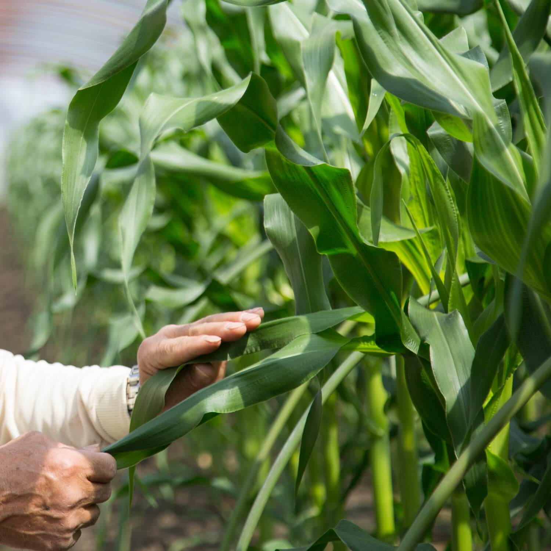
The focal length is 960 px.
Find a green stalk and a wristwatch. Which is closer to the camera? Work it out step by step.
Green stalk: pixel (380, 455), depth ≈ 141.7 cm
Wristwatch: pixel (132, 388), depth ≈ 124.0 cm
Compare the depths: 124.0 < 141.7
Closer to the camera: wristwatch
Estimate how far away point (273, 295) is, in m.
1.774
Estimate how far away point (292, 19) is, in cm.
118.8
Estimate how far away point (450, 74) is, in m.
0.845
